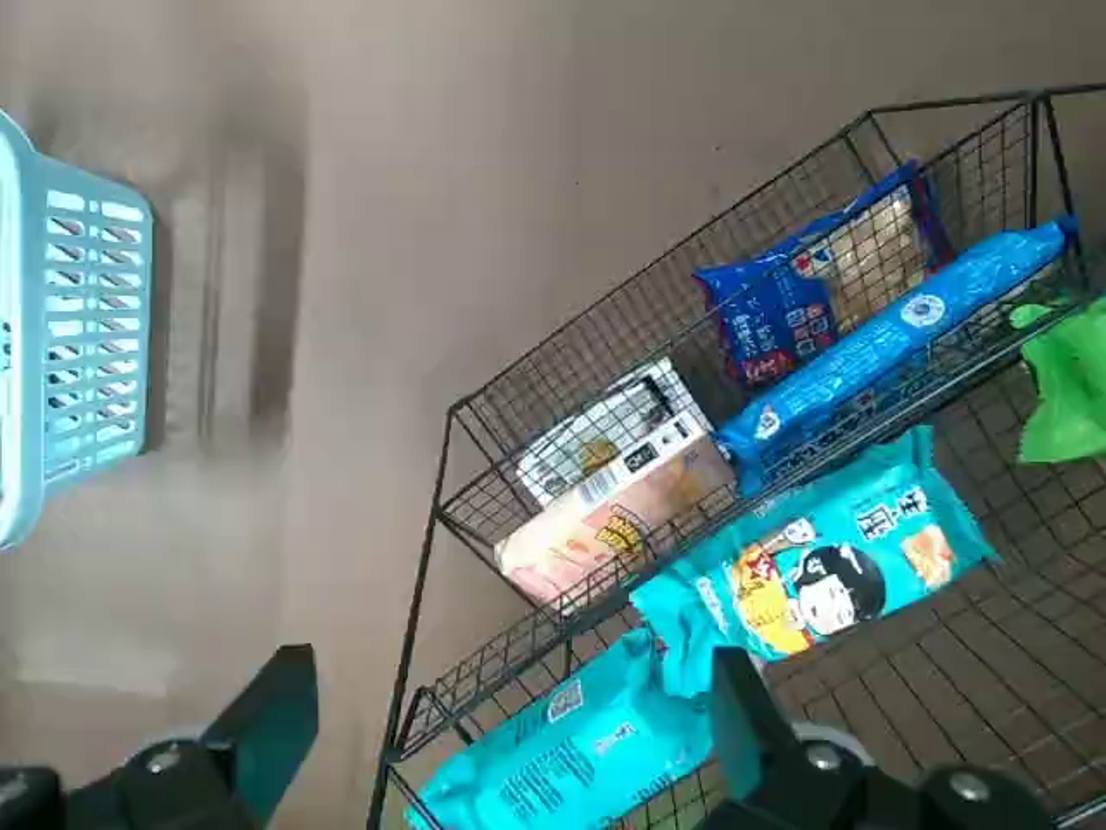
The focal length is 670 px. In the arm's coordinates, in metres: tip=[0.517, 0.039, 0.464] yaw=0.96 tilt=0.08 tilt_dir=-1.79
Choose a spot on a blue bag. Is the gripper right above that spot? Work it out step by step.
Blue bag: at (1004, 260)
Going straight down, the gripper lands at: (585, 410)
Offset right in the image ≈ 0.241 m
Offset up in the image ≈ 0.106 m
Image right, in the arm's axes = (cos(yaw), sin(yaw)) = (cos(0.96), sin(0.96)) = (0.574, 0.819)
Image up, in the arm's axes = (-sin(yaw), cos(yaw)) = (-0.819, 0.574)
Move = offset right * image right + offset up * image up = 0.241 * (0.574, 0.819) + 0.106 * (-0.819, 0.574) = (0.052, 0.258) m
New position = tip + move = (0.517, 0.039) + (0.052, 0.258) = (0.569, 0.297) m
Distance to move = sqrt(0.052^2 + 0.258^2) = 0.263 m
Lined up (within 0.02 m)? 0.263 >= 0.02, so no
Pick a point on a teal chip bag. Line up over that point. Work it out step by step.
Teal chip bag: at (854, 545)
Going straight down, the gripper lands at: (585, 410)
Offset right in the image ≈ 0.103 m
Offset up in the image ≈ 0.000 m
Image right, in the arm's axes = (cos(yaw), sin(yaw)) = (cos(0.96), sin(0.96)) = (0.574, 0.819)
Image up, in the arm's axes = (-sin(yaw), cos(yaw)) = (-0.819, 0.574)
Move = offset right * image right + offset up * image up = 0.103 * (0.574, 0.819) + 0.000 * (-0.819, 0.574) = (0.059, 0.084) m
New position = tip + move = (0.517, 0.039) + (0.059, 0.084) = (0.576, 0.123) m
Distance to move = sqrt(0.059^2 + 0.084^2) = 0.103 m
Lined up before the move (within 0.02 m)? 0.103 >= 0.02, so no
